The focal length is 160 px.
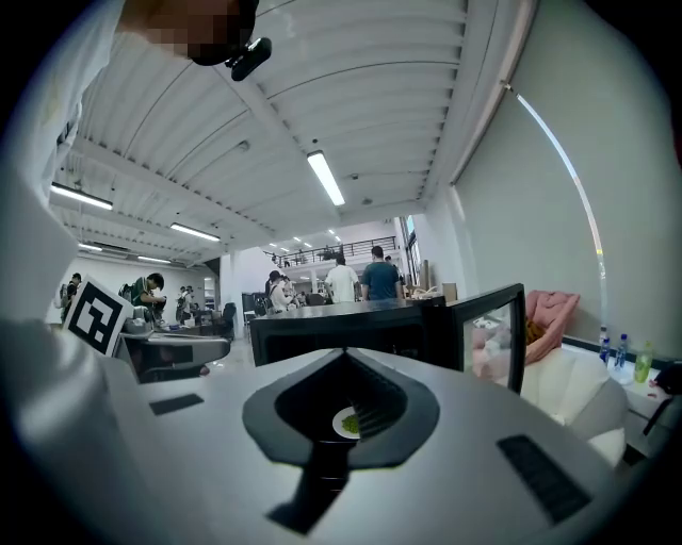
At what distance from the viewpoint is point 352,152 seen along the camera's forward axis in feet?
6.157

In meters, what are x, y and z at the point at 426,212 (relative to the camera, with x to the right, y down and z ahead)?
(1.773, -1.254, 3.117)

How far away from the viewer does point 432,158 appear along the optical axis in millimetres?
2008

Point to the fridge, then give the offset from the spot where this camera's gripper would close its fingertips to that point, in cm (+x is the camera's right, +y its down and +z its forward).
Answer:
[351, 326], offset (2.0, 4.5, 17.1)

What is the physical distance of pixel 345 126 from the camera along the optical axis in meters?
1.456

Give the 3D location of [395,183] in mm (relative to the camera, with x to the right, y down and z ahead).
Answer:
(948, -1590, 2650)

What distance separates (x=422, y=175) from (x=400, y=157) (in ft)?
2.247

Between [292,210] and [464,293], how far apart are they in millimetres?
3349

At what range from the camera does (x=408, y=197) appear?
123.09 inches

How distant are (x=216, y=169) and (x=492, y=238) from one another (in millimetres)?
3652

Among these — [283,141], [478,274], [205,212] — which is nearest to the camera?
[283,141]

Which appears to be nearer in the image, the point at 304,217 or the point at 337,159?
the point at 337,159

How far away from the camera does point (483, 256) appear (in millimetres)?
1750

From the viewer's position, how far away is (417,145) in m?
1.775

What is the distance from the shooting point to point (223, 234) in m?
3.402

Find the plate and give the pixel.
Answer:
[348, 423]

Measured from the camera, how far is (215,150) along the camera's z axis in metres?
1.356

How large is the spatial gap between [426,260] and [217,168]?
4.047m
